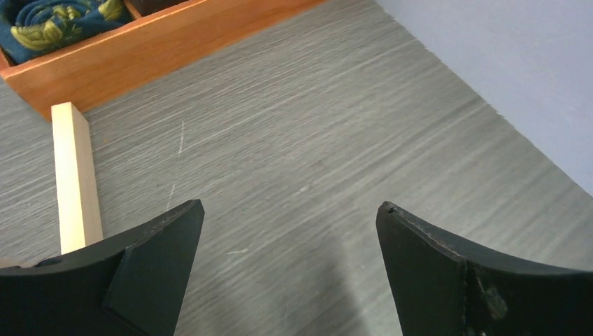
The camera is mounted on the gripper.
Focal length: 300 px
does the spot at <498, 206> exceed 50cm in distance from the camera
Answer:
No.
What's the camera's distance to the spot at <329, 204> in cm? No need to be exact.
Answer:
About 21cm from the camera.
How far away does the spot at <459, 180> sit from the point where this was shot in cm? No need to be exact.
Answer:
22cm from the camera.
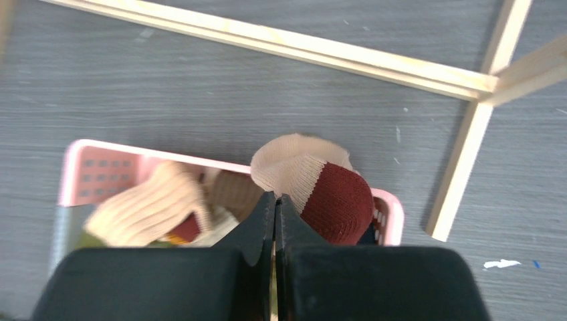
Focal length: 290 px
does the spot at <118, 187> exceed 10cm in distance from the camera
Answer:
Yes.
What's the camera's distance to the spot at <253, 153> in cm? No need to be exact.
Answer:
About 31cm from the camera.
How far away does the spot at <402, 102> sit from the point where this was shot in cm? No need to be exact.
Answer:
28cm from the camera.
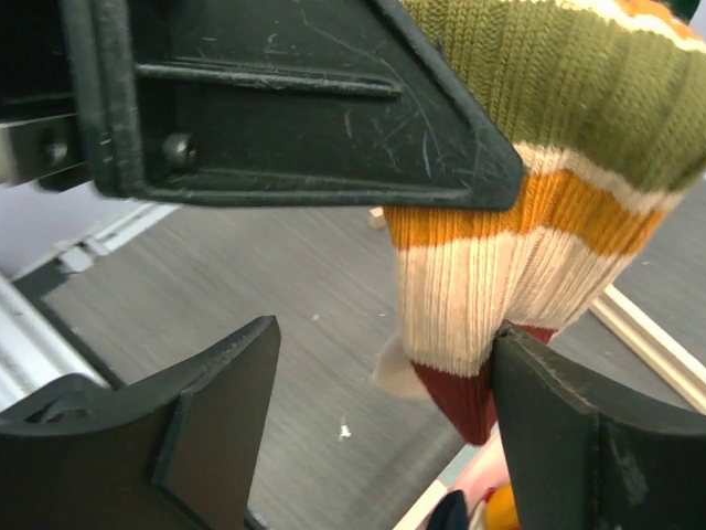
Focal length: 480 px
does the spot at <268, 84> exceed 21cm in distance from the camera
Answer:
No.
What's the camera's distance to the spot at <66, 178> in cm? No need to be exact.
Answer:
About 9cm from the camera.
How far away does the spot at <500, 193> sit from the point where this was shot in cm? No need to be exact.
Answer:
10cm from the camera.
